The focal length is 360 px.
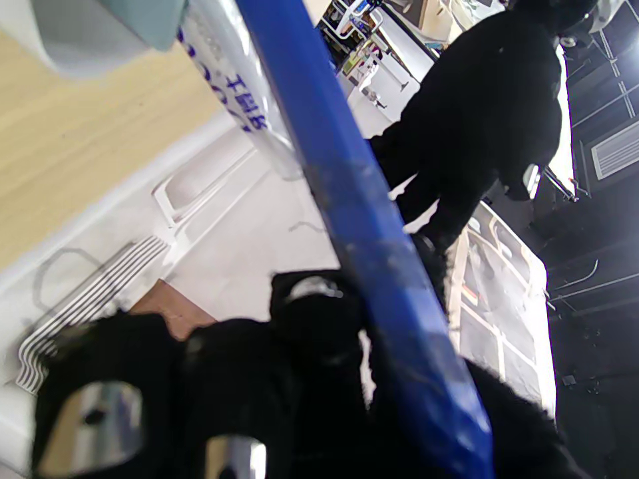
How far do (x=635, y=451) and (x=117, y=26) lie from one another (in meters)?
3.52

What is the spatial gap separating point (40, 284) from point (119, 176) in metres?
0.17

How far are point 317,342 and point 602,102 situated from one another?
5051 millimetres

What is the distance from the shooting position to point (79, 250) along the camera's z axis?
1.660ft

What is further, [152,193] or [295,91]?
[152,193]

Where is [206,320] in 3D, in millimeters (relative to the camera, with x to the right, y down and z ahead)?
(-174, 126, 559)

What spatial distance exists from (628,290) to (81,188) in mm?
3627

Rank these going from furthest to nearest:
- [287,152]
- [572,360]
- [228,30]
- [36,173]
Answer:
[572,360] > [36,173] > [287,152] > [228,30]

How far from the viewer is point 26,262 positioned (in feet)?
1.48

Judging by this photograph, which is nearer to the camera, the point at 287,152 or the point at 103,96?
the point at 287,152

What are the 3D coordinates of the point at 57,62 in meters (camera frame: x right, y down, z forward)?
(-0.072, -0.049, 0.101)

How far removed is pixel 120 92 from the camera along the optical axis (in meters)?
0.37

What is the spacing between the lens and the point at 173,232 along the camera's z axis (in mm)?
605

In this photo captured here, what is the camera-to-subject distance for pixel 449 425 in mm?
77

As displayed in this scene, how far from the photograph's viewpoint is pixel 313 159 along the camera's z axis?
95 mm

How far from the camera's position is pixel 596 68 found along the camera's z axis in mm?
4199

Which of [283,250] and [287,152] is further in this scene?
[283,250]

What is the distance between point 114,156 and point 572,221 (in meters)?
3.98

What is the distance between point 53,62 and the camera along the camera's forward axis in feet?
0.33

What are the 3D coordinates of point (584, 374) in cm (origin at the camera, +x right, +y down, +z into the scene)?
(218.9, 111.7, 293.6)

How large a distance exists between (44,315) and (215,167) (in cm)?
38.1

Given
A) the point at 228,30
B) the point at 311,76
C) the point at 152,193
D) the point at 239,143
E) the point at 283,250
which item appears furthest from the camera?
the point at 239,143

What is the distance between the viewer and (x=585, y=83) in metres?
4.27
